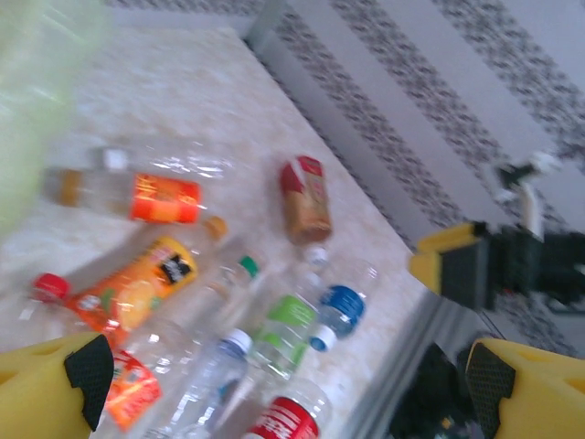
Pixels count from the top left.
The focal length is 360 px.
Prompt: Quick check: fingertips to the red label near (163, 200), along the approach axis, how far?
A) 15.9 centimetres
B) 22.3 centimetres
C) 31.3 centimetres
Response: C

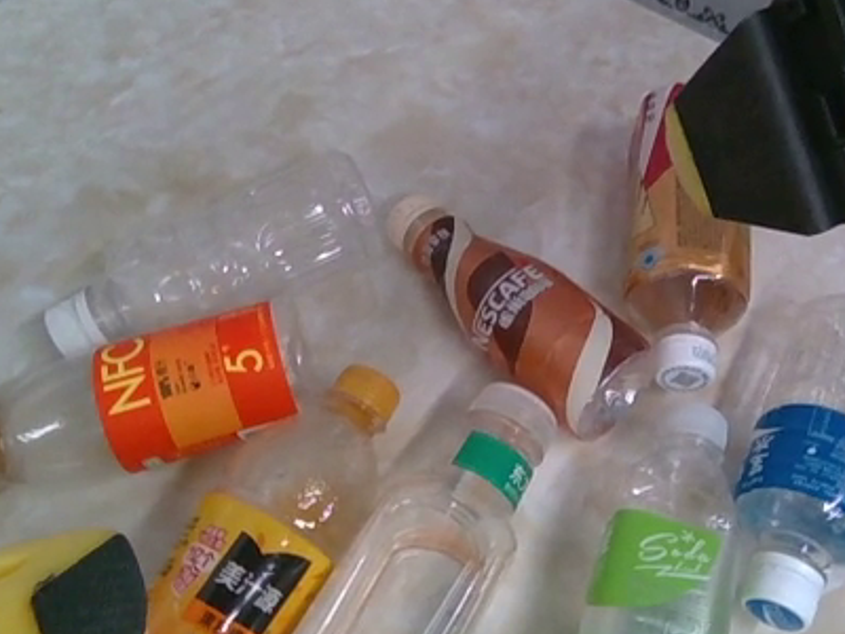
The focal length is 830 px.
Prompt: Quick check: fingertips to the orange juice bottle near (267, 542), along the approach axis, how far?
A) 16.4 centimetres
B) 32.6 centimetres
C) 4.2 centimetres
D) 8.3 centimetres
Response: A

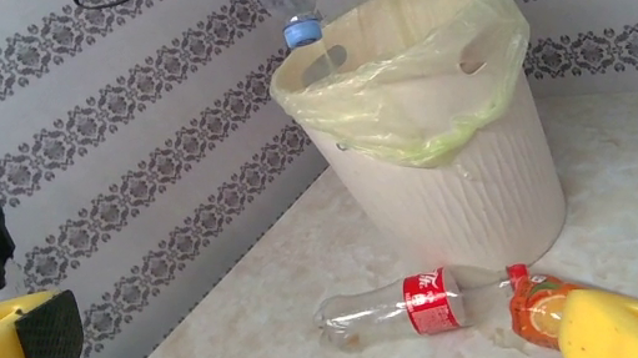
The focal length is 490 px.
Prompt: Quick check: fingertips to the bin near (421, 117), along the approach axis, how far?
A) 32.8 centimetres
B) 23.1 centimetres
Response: A

